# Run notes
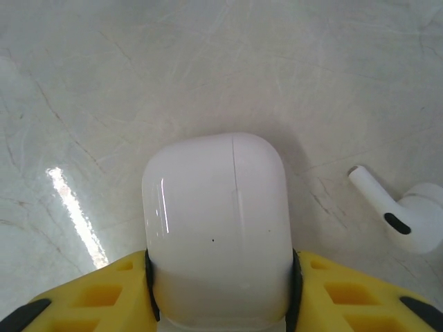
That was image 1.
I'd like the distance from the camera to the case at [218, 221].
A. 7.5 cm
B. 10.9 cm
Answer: A
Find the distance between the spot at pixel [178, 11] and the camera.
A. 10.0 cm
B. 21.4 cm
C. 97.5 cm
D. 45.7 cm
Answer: A
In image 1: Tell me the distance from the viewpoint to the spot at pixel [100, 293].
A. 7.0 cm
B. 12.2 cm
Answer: A
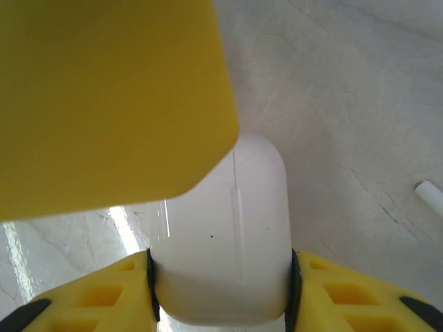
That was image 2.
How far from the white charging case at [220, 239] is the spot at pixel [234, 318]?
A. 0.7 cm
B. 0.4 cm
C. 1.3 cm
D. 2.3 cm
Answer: D
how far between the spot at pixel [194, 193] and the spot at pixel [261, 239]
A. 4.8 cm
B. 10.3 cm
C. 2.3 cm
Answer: C
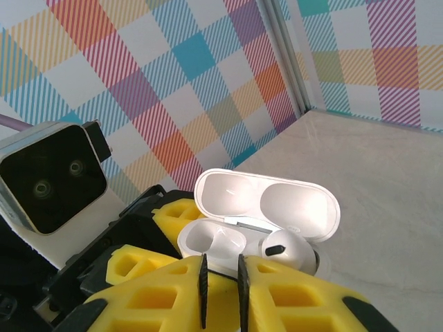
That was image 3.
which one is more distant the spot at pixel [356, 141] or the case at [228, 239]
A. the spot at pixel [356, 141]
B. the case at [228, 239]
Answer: A
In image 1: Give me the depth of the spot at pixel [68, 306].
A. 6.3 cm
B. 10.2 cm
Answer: A
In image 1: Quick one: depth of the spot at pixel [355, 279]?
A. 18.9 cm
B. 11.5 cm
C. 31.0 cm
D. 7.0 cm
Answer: D
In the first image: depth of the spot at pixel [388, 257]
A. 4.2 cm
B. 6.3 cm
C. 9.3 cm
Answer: C
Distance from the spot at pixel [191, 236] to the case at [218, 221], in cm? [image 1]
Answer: 0.9 cm.
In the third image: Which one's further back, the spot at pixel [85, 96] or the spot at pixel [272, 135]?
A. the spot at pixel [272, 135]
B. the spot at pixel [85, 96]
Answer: A
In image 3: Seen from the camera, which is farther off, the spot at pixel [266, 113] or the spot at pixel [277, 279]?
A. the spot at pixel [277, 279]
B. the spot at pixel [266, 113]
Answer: B
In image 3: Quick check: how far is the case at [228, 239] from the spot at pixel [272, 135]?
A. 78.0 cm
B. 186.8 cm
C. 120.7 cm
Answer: A
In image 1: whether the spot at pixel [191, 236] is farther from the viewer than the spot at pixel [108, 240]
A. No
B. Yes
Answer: A
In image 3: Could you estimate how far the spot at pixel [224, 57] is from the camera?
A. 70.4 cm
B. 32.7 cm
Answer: A
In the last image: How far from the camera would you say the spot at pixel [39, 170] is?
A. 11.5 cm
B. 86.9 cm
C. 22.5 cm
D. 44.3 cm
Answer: A
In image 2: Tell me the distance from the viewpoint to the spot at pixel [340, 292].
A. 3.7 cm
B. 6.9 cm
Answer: B
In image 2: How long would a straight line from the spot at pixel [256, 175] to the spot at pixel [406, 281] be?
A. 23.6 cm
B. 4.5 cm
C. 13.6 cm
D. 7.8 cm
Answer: D
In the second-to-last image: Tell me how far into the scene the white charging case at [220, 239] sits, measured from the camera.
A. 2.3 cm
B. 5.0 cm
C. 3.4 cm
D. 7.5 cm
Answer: D
